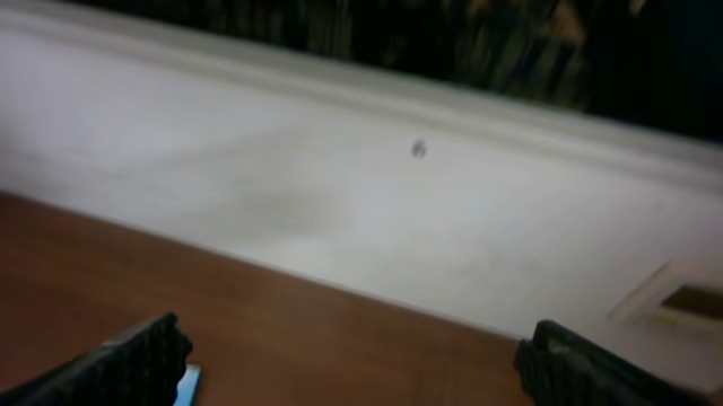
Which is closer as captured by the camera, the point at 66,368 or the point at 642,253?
the point at 66,368

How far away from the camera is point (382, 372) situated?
574 millimetres

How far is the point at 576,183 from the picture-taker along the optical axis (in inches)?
16.68

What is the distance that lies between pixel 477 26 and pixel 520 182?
7.26 inches

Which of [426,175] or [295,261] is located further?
[295,261]

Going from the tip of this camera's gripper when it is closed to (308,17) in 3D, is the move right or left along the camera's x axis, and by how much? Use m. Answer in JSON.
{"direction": "left", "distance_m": 0.057}

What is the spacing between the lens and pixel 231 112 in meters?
0.481

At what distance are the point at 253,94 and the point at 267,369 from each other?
40.2 centimetres

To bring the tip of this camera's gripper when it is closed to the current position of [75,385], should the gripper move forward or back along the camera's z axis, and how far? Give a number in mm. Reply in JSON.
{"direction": "back", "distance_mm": 34}

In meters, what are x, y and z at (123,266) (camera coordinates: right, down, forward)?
(-0.421, 0.117, 0.652)

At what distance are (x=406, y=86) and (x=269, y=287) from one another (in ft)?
1.403

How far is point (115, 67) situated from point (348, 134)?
12.78 inches

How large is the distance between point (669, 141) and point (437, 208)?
10.43 inches

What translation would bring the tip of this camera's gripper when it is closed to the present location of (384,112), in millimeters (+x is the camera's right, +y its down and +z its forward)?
(31, -139, 330)

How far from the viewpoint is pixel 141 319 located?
586 millimetres

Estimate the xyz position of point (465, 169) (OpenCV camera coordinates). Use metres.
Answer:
(0.131, -0.039, 0.448)

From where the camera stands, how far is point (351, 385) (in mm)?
554

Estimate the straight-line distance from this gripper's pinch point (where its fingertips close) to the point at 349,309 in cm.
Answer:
57.4

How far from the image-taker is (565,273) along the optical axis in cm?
51.9

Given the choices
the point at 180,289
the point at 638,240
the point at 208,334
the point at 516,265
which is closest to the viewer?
the point at 638,240

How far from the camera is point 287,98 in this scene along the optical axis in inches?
17.57

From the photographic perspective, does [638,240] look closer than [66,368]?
No

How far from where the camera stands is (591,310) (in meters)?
0.553

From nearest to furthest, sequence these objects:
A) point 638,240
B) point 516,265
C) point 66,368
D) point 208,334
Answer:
point 66,368 → point 638,240 → point 516,265 → point 208,334

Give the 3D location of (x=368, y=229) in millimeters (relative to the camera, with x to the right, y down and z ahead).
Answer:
(16, 42, 559)

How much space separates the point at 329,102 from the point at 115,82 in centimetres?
30.8

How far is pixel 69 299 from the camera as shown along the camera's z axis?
594 mm
